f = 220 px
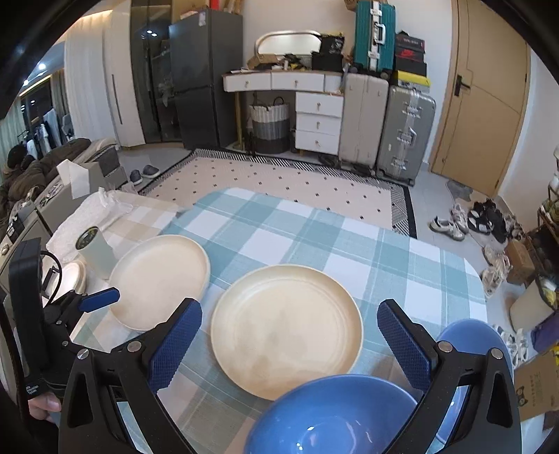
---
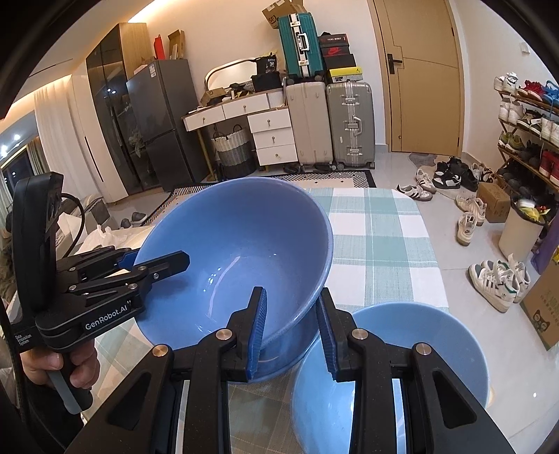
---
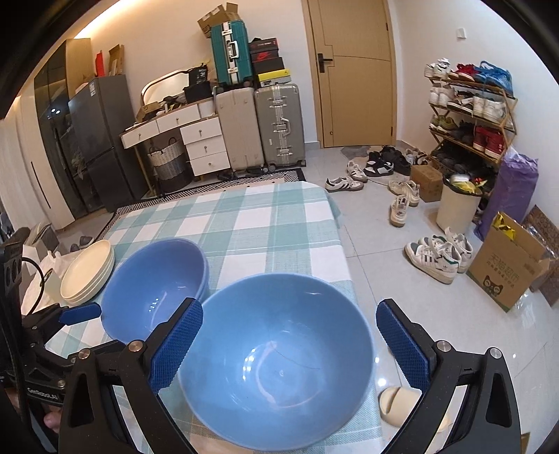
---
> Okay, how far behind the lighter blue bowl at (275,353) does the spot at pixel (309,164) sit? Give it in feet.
5.9 feet.
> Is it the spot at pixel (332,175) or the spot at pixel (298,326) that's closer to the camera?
The spot at pixel (298,326).
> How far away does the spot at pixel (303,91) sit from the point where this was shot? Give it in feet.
6.5 feet.
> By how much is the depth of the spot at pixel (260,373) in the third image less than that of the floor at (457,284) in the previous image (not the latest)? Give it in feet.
1.9 feet.
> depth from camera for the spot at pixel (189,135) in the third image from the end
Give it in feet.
6.6 feet.
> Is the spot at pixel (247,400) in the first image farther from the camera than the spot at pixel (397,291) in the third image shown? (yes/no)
No.
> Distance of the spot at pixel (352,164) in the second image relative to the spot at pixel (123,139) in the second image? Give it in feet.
9.6 feet.
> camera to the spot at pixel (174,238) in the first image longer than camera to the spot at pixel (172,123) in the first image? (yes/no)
No.
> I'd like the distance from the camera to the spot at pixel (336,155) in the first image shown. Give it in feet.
5.8 feet.
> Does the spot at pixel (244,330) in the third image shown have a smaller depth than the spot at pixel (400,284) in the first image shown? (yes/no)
Yes.
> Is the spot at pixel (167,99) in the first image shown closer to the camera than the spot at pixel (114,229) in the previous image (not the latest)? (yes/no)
No.
